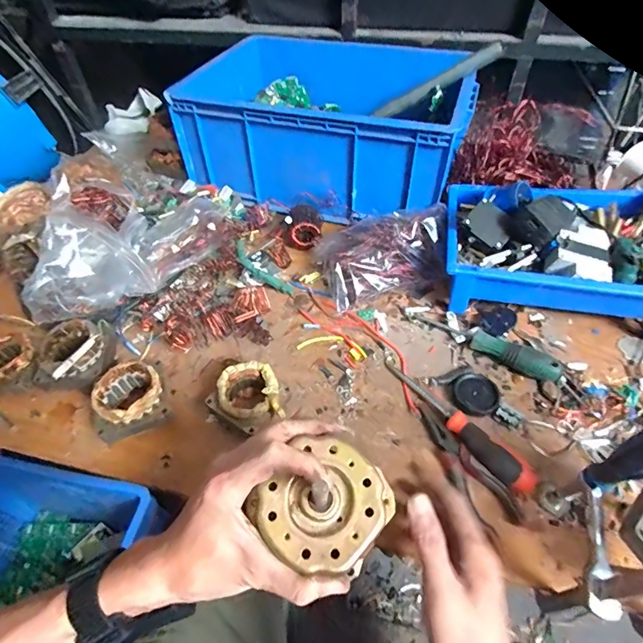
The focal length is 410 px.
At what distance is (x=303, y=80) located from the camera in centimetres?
89.7

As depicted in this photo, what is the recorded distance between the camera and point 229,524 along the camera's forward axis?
0.887 feet

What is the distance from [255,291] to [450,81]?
0.495 meters

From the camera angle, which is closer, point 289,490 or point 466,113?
point 289,490

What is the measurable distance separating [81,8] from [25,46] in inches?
8.96

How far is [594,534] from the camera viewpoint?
342 millimetres

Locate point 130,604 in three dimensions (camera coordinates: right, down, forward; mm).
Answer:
(-129, 192, 280)

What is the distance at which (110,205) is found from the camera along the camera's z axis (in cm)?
68.6

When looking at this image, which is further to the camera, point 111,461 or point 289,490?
point 111,461

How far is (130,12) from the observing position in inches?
43.77

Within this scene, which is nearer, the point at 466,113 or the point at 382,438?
the point at 382,438

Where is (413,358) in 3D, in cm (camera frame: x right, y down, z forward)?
(12.3, 5.0, 55.4)

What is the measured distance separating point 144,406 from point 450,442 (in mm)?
342

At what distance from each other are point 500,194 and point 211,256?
17.47 inches

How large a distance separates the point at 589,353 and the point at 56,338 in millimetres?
693

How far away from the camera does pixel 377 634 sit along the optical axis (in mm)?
928

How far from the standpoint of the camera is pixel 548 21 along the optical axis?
0.804 m

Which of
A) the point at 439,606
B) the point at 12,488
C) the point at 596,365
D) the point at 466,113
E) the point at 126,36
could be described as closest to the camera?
the point at 439,606

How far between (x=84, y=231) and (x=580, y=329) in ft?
2.264

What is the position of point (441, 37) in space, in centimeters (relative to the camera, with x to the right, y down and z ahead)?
(24.6, -58.2, 84.8)

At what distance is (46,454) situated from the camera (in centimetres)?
48.8

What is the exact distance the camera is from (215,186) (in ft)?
2.492

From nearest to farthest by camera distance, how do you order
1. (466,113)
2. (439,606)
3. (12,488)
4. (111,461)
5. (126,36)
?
(439,606) < (111,461) < (466,113) < (12,488) < (126,36)
